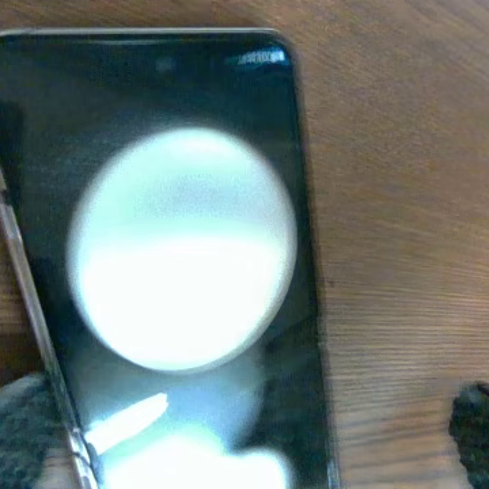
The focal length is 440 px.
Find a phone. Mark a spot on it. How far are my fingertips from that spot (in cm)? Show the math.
Where the fingertips would meet: pixel (259, 401), depth ≈ 9.5 cm
Phone: pixel (137, 120), depth ≈ 9.2 cm
Ahead = object depth - fingertip depth = 9.2 - 9.5 = -0.3 cm
Right of the fingertips ≈ -2.5 cm
Down from the fingertips ≈ -6.0 cm
Distance = sqrt(ahead^2 + right^2 + down^2) = sqrt((-0.3)^2 + (-2.5)^2 + (-6.0)^2) = 6.5 cm
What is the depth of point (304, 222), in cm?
11.9
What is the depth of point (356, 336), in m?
0.150
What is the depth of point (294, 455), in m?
0.132
